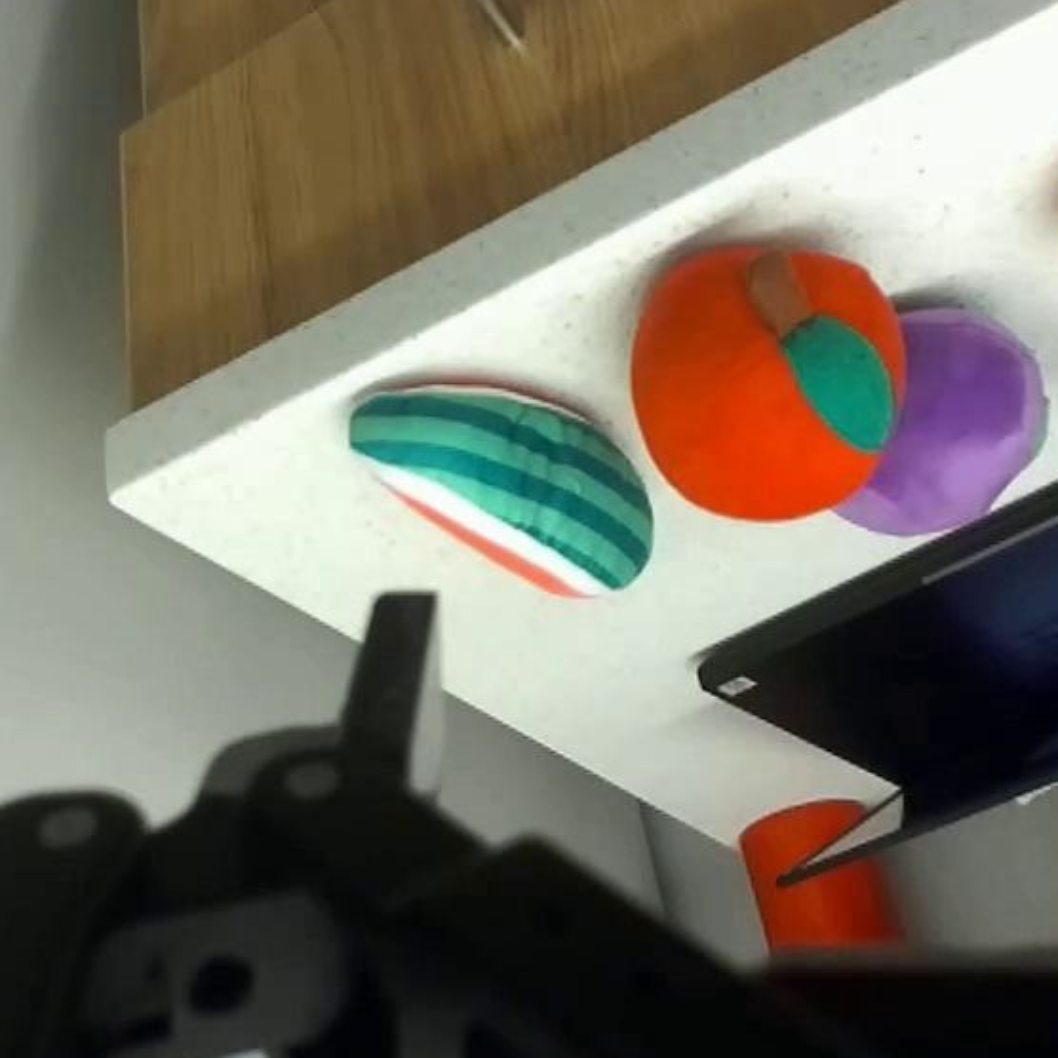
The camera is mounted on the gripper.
Question: Measure the width of the watermelon slice from the image. In centimetres, please. Answer in a sentence.
Answer: A gripper closing on the watermelon slice needs an opening of about 5.2 centimetres.

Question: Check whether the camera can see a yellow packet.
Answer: no

